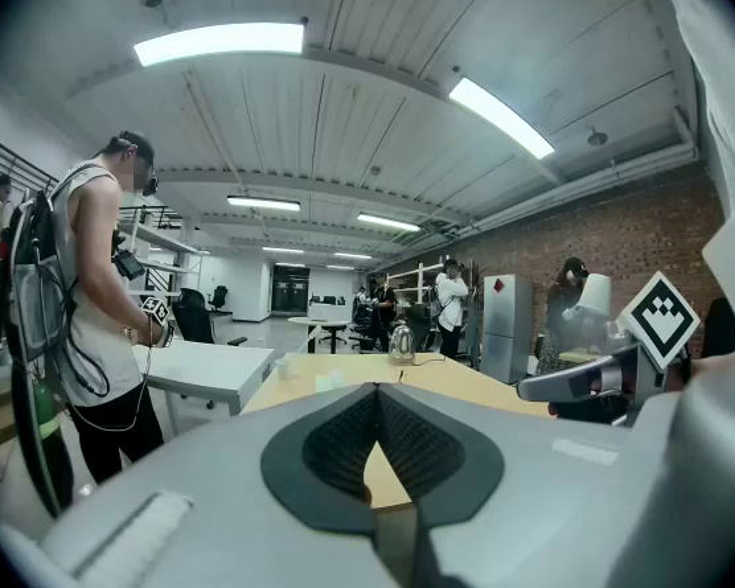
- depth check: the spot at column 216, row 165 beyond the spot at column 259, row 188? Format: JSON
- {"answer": false}
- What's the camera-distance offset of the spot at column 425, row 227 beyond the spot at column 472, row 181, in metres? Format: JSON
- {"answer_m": 1.50}
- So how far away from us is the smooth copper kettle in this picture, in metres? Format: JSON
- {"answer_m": null}
